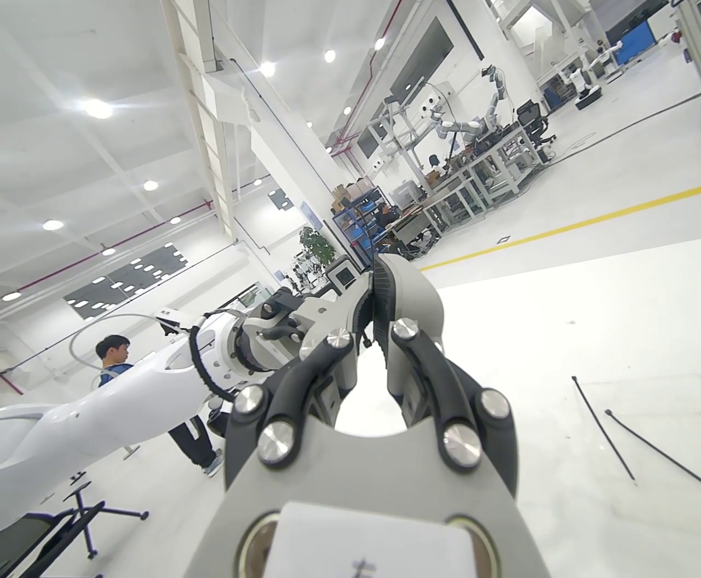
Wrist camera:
depth reading for the point at (637, 52) ... 180.7 in
measured depth of the point at (471, 312) ... 21.3 in
the point at (224, 16) or the point at (173, 350) in front ... the point at (173, 350)
camera-to-point at (366, 537) distance ... 1.9 in
